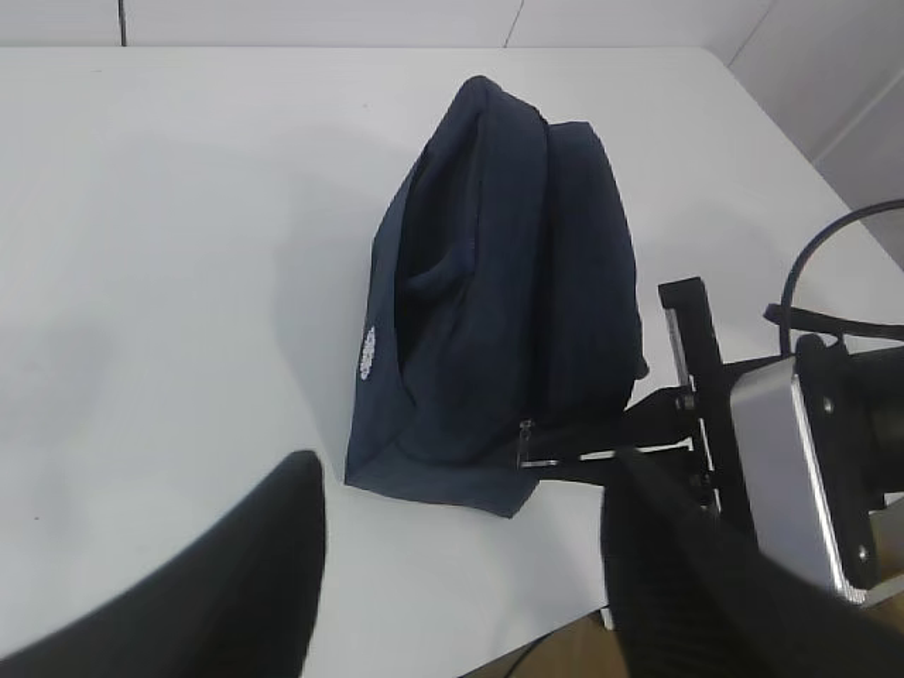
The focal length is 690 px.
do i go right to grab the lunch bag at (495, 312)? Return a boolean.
True
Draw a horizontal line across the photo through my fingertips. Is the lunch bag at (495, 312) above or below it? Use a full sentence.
In the photo, the lunch bag at (495, 312) is above the fingertips.
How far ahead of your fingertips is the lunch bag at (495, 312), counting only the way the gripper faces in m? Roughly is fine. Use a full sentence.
Measured along the approach axis, the fingertips are short of the lunch bag at (495, 312) by 0.18 m.
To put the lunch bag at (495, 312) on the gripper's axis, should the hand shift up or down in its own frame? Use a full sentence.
In the tool frame, the vertical direction toward the lunch bag at (495, 312) is down.
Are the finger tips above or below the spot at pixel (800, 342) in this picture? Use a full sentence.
The finger tips appear below the spot at pixel (800, 342) in the picture.
